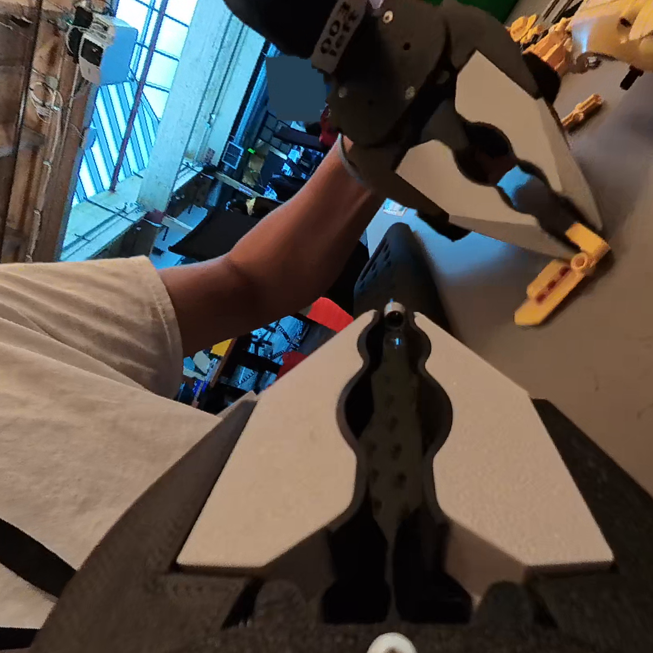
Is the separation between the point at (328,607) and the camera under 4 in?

no

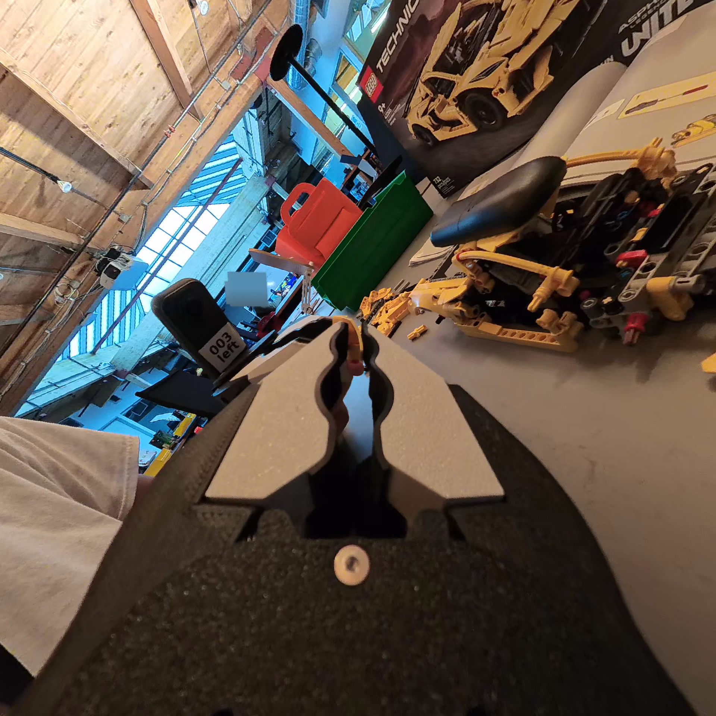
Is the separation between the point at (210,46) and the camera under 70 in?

no

